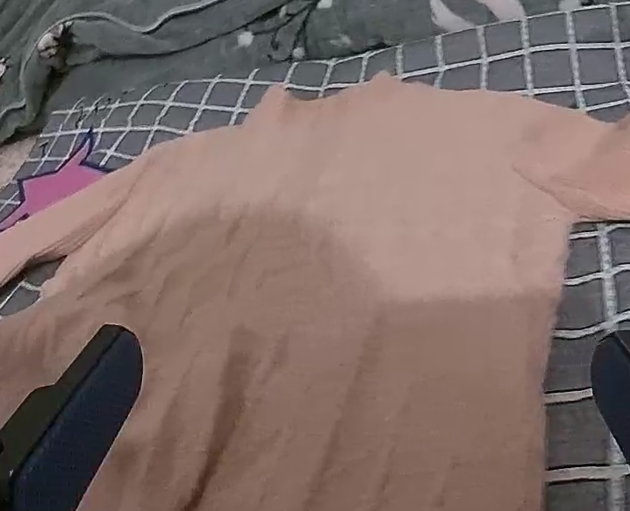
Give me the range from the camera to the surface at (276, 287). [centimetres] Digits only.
31.1
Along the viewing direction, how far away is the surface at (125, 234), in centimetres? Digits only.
41.1
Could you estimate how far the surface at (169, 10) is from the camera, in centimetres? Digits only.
62.2
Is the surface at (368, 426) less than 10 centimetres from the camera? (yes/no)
No.
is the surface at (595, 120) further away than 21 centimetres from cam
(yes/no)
Yes.
